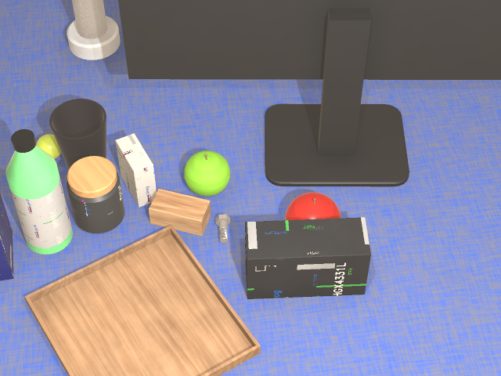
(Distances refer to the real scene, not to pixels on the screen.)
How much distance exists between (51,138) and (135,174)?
0.587 feet

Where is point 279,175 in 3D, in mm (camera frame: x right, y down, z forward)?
(45, -18, 1441)

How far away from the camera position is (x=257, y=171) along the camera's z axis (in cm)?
146.0

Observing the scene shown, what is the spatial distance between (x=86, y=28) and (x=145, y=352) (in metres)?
0.604

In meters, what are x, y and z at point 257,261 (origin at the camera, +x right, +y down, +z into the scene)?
(0.009, 0.096, 1.241)

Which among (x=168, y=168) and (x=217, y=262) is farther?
(x=168, y=168)

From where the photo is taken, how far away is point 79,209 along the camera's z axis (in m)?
1.341

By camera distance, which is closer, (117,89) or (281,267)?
(281,267)

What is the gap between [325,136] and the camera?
1432 mm

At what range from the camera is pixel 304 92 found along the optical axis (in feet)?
5.155

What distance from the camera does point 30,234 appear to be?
132.9 cm

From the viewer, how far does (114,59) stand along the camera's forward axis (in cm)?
162.3

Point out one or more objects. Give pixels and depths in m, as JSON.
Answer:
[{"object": "bottle", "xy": [38, 195], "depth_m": 1.260}, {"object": "jar", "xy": [95, 194], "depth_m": 1.314}]

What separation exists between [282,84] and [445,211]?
359 mm

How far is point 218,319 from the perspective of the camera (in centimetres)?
128.5

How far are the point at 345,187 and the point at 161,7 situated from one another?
1.289ft

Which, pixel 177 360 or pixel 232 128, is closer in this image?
pixel 177 360

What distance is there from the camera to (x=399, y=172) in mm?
1444
